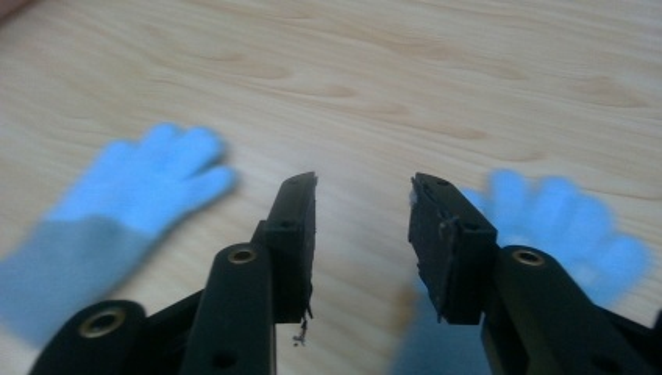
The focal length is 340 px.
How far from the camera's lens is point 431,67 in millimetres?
231

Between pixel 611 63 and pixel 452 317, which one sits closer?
pixel 452 317

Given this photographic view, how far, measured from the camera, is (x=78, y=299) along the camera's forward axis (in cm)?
15.4

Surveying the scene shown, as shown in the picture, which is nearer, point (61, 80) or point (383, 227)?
point (383, 227)

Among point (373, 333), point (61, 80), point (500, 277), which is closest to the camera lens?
point (500, 277)

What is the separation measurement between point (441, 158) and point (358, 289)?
0.088 meters

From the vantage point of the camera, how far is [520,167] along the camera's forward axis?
18.7cm

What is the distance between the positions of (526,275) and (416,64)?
0.200 m

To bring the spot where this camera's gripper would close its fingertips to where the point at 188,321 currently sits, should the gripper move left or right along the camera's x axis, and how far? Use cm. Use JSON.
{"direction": "left", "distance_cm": 3.5}

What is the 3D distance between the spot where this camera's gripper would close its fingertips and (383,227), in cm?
6.7

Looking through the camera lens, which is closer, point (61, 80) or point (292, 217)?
point (292, 217)

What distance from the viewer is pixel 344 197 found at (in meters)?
0.186

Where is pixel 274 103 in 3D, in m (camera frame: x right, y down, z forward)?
(-0.037, -0.055, 0.224)

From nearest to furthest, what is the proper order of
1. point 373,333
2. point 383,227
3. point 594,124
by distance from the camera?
point 373,333 → point 383,227 → point 594,124

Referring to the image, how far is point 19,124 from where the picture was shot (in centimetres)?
23.0

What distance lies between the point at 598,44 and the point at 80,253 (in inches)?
13.33

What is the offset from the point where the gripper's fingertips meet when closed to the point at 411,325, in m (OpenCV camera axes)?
(0.027, 0.054, 0.036)

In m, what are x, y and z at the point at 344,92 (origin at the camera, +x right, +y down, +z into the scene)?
(0.009, -0.062, 0.225)

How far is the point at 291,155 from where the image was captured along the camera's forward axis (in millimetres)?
202

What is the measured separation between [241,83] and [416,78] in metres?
0.120

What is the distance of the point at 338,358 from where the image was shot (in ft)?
0.482

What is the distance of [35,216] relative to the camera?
19.3 cm

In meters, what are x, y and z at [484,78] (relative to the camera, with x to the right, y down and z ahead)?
(0.102, -0.071, 0.222)

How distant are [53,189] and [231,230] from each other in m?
0.116

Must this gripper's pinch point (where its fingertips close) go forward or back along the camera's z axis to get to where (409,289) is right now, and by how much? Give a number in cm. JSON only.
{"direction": "forward", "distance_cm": 4.6}

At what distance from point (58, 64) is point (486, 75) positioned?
31.5 cm

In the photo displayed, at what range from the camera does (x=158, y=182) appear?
0.605 ft
